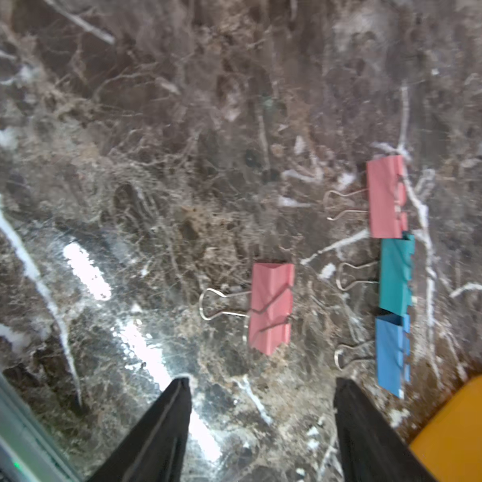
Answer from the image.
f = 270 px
Lining my fingers up with the pink binder clip near [270, 293] takes a sideways move of 0.4 centimeters to the right.
Depth-wise, along the approach, the pink binder clip near [270, 293] lies in front of the fingers by 6.9 centimeters.
